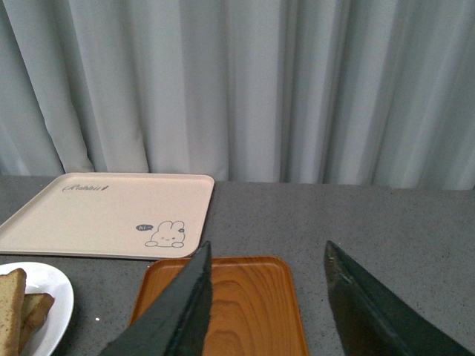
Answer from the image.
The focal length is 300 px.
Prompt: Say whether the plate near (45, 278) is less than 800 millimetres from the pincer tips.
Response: yes

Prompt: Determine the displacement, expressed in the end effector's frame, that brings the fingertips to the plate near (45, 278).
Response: 280 millimetres to the left / 256 millimetres down / 212 millimetres forward

